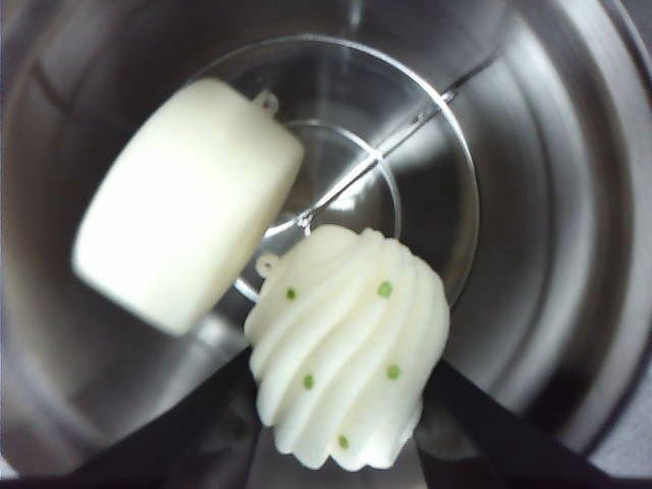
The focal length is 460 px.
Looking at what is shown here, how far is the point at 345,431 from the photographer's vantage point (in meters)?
0.10

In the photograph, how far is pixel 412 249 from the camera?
183 mm

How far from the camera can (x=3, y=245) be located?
0.11 metres

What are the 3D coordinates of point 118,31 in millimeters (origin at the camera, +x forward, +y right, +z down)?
(118, -55, -54)

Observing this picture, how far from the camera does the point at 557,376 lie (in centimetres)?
12.0

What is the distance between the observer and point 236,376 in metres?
0.10

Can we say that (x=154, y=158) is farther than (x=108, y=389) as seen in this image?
No

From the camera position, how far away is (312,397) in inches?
3.78

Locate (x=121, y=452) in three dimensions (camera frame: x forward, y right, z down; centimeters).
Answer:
(7.3, -3.3, 3.3)

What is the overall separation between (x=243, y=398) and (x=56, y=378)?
0.06 metres

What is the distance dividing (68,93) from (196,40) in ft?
0.13

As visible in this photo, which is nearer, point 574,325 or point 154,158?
point 154,158

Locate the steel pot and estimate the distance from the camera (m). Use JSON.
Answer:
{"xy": [571, 203], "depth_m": 0.120}

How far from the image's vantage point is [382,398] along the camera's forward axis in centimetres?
9.6

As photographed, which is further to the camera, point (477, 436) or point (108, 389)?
point (108, 389)

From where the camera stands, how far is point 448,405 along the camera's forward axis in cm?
8.7

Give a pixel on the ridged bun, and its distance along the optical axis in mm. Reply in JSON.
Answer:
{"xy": [346, 352], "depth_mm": 96}

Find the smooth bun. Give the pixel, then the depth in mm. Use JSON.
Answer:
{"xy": [182, 245], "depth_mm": 103}
